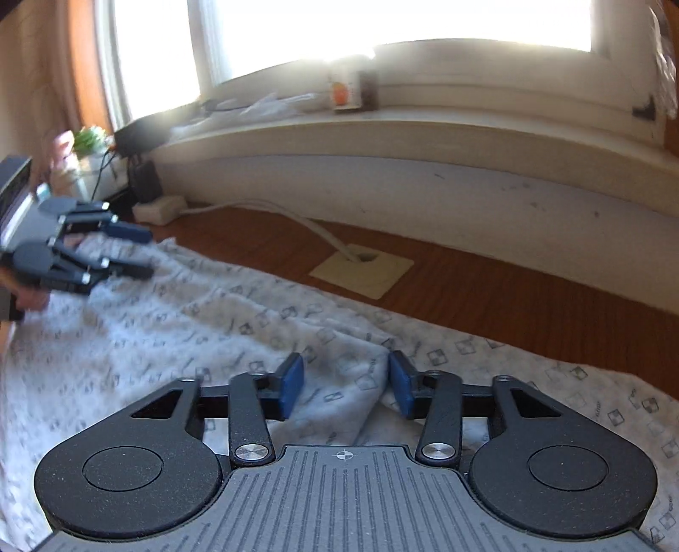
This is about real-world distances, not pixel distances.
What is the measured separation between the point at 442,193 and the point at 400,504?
0.778 feet

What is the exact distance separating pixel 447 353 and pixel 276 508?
0.14 meters

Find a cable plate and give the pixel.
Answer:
[363,267]

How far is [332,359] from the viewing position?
0.537ft

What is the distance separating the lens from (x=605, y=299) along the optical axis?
183mm

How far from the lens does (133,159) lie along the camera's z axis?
1.380 ft

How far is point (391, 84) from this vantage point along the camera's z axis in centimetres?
29.5

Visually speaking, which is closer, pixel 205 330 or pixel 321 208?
pixel 205 330

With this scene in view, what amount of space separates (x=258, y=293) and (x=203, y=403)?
14.7 cm

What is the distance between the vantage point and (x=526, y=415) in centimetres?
7.4

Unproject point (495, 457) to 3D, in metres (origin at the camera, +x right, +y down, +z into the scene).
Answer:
(0.030, 0.034, 0.053)

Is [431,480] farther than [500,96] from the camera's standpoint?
No

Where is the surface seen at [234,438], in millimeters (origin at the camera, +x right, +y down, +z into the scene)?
(-25, 33, 62)

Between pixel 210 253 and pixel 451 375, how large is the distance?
0.29 m

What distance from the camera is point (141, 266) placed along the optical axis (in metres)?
0.24

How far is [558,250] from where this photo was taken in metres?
0.20

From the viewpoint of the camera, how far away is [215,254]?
309 mm

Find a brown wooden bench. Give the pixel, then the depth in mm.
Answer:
[509,276], 221 mm

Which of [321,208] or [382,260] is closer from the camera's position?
[382,260]
